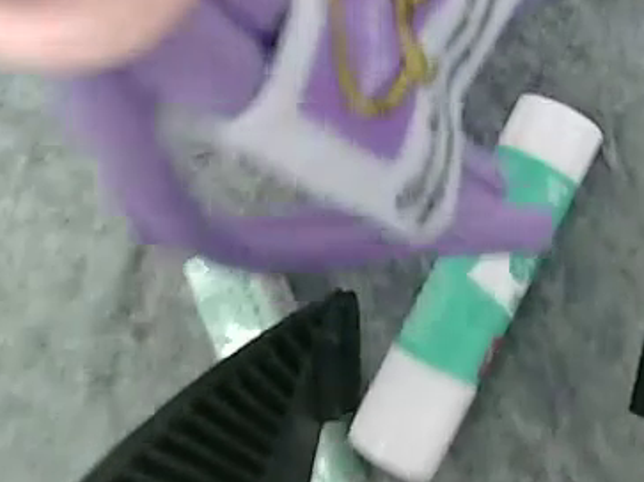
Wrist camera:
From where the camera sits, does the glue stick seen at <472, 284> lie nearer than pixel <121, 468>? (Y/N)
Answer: N
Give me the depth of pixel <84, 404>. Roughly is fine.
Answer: 8 inches.
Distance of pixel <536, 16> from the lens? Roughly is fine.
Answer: Looks like 7 inches.
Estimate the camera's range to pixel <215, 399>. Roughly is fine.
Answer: The camera is 4 inches from pixel <215, 399>.
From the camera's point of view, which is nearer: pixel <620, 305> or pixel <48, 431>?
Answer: That would be pixel <620, 305>.
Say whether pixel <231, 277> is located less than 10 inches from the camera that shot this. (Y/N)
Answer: Y
